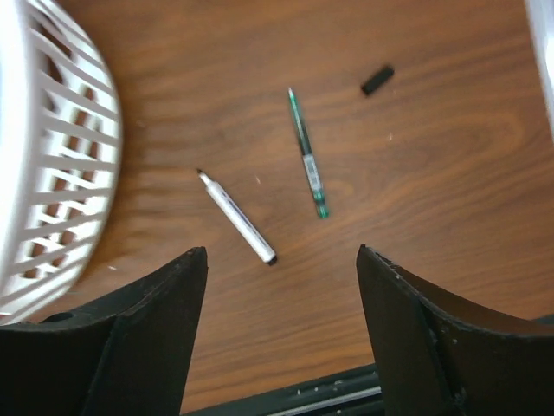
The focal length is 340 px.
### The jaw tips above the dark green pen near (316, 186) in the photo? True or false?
False.

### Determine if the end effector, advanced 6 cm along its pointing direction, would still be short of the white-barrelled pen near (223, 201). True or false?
true

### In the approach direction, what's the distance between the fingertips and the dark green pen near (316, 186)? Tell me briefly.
The dark green pen near (316, 186): 13.6 cm.

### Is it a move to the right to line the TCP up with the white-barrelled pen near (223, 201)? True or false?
false

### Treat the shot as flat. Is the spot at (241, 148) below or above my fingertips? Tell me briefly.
The spot at (241, 148) appears above the fingertips in the shot.

